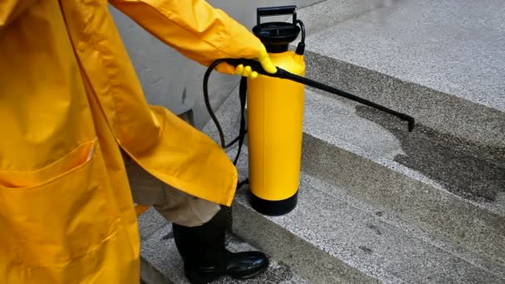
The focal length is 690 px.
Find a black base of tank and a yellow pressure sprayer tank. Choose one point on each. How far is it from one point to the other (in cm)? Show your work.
Black base of tank: at (273, 205), depth ≈ 210.2 cm
Yellow pressure sprayer tank: at (276, 119), depth ≈ 193.4 cm
Difference in the image plane ≈ 25.6 cm
Depth difference = 210.2 − 193.4 = 16.8 cm
Straight-line distance = √(difference in the image plane² + depth difference²) = √(25.6² + 16.8²) = 30.6 cm
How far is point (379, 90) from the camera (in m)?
2.27
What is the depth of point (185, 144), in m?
1.68
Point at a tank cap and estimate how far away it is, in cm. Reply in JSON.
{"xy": [277, 29], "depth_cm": 184.2}
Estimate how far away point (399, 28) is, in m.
2.67
